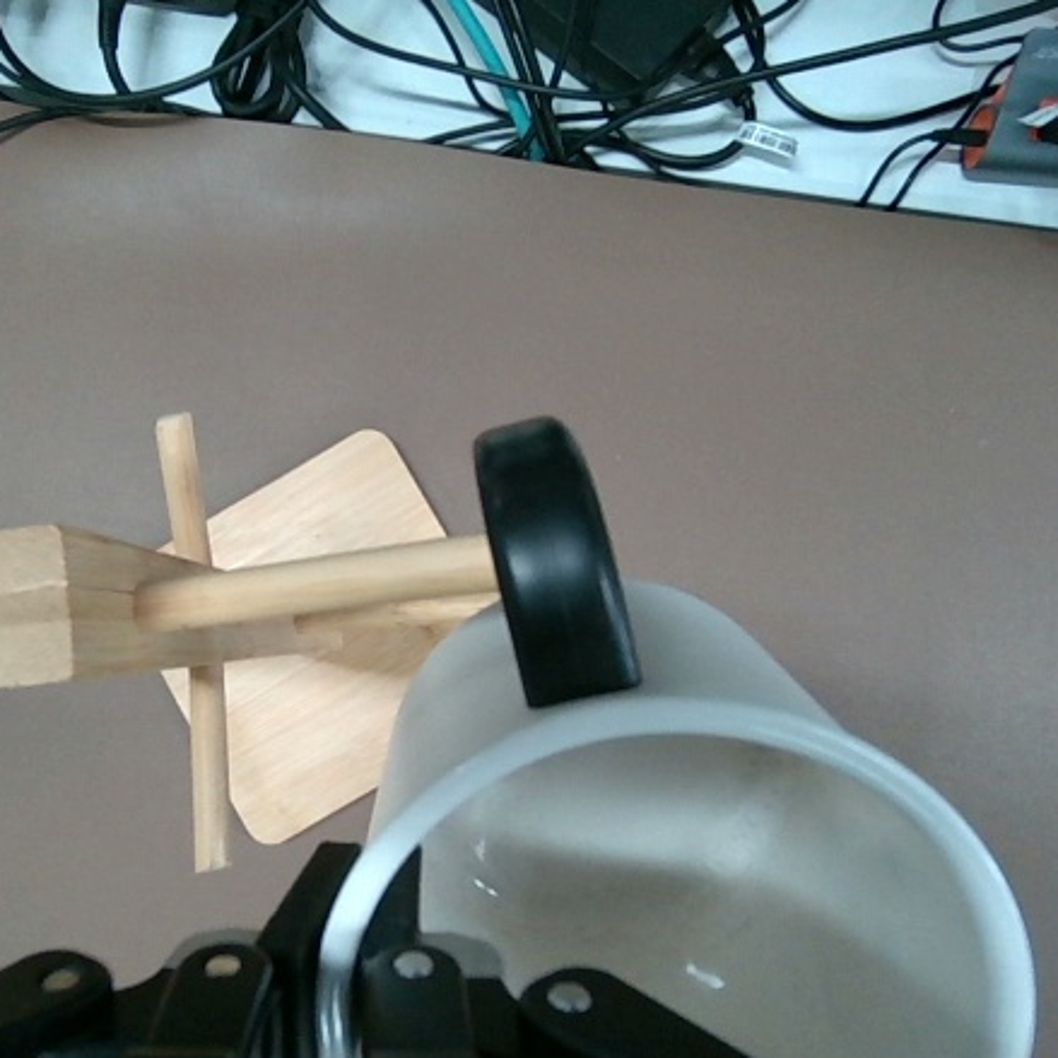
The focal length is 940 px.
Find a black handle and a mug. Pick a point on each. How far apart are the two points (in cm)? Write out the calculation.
Black handle: at (548, 538), depth ≈ 11.7 cm
Mug: at (673, 827), depth ≈ 19.9 cm
Gap across the image ≈ 7.0 cm
Depth gap = 19.9 - 11.7 = 8.2 cm
Distance = sqrt(gap across the image^2 + depth gap^2) = sqrt(7.0^2 + 8.2^2) = 10.8 cm
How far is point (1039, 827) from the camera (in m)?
0.455
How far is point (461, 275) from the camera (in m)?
0.488
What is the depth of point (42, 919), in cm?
47.8
